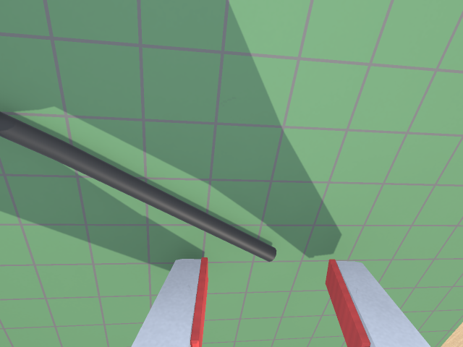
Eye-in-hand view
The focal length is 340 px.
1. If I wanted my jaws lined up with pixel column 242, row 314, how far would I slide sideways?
Left 0.006 metres.
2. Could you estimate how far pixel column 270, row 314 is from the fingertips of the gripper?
~0.029 metres.
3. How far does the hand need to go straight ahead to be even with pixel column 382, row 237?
~0.007 metres.
